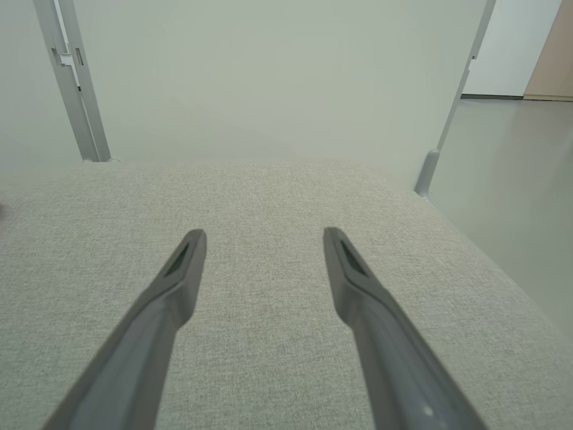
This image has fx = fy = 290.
The z-distance from the camera to pixel 477,102 is 336.7 centimeters.
The z-distance from the camera to pixel 64,321 is 19.7 centimeters.
The z-distance from the camera to pixel 19,269 is 22.6 centimeters.
The z-distance from the camera to pixel 383,89 is 82.3 centimeters.
